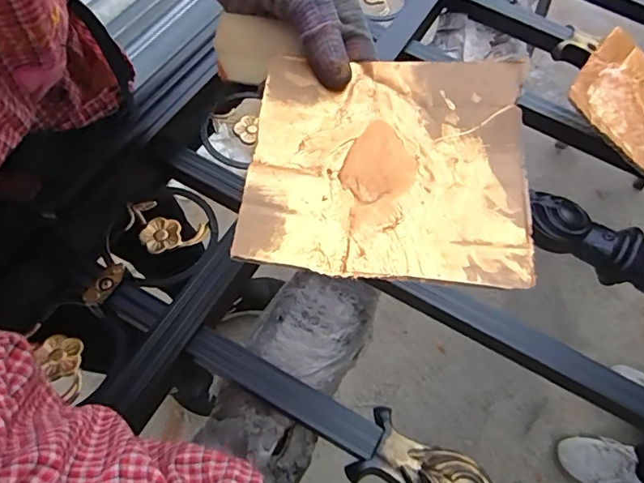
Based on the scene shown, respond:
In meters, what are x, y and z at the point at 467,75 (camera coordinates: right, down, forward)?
(0.088, -0.100, 0.295)

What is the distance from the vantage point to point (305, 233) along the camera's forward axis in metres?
0.26

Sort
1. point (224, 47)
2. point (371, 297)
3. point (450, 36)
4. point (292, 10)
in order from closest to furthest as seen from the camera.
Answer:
1. point (292, 10)
2. point (224, 47)
3. point (371, 297)
4. point (450, 36)

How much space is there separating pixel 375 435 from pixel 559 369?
166mm

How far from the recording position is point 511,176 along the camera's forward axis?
27.3cm

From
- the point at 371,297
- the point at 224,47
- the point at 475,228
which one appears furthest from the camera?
the point at 371,297

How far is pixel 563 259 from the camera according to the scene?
1.21 metres

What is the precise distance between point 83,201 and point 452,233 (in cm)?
33.6

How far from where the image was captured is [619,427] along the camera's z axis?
40.66 inches

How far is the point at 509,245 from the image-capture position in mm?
253

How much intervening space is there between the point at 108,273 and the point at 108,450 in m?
0.17

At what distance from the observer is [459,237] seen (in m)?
0.26

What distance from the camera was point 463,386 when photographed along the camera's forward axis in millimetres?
1119

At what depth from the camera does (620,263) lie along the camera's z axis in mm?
444

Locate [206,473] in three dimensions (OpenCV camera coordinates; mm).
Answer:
(-63, 128, 276)

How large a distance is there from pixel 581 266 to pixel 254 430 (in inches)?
42.30

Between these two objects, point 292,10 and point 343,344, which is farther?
point 343,344

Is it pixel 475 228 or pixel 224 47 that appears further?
pixel 224 47

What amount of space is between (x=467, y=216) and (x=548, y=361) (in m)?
0.21

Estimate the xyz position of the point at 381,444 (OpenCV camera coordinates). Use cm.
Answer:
(4.4, 14.9, 36.1)

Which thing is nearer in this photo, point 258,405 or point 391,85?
point 391,85

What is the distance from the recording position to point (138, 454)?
0.26 metres

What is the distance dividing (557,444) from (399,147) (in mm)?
1001
